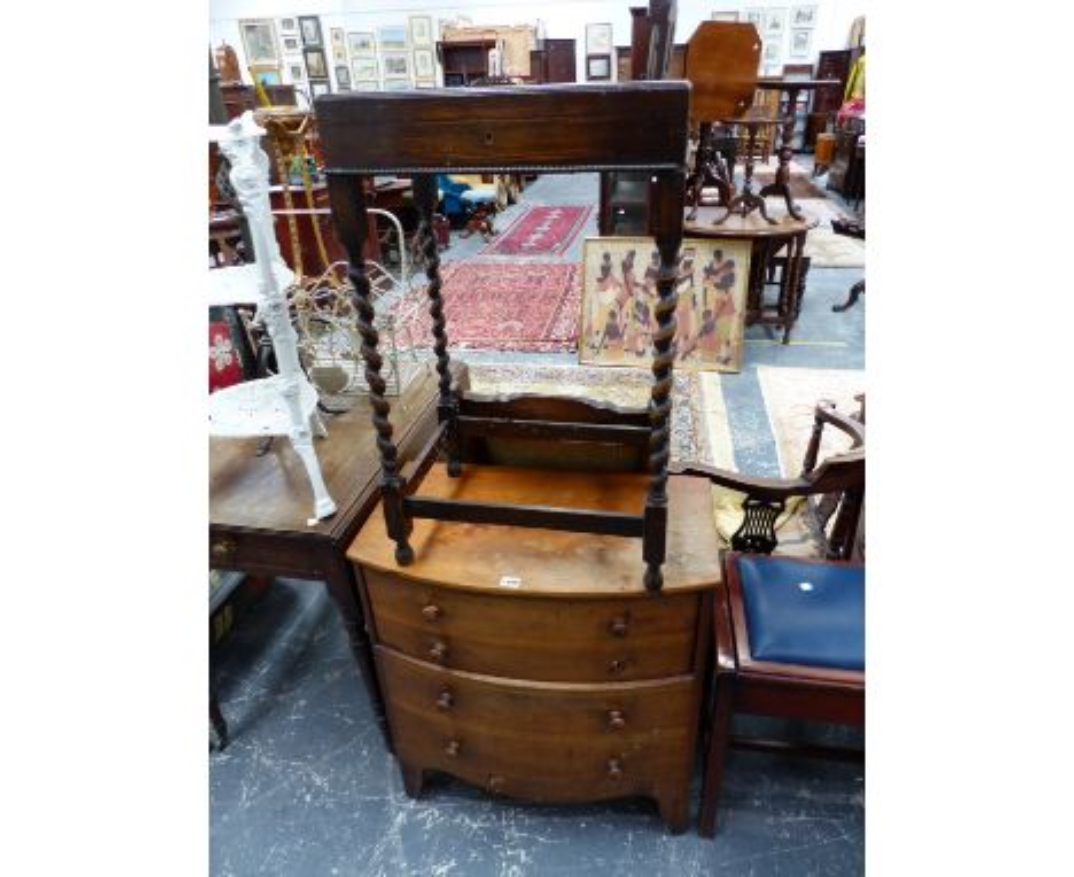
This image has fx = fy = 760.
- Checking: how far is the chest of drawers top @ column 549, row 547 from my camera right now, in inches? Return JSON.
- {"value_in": 57.8}
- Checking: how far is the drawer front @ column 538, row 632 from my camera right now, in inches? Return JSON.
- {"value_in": 56.5}
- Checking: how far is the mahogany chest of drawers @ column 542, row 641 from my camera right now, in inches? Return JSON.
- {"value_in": 56.9}
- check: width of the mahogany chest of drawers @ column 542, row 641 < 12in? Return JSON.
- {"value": false}
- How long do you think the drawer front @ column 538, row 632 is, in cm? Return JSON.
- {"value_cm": 60.8}
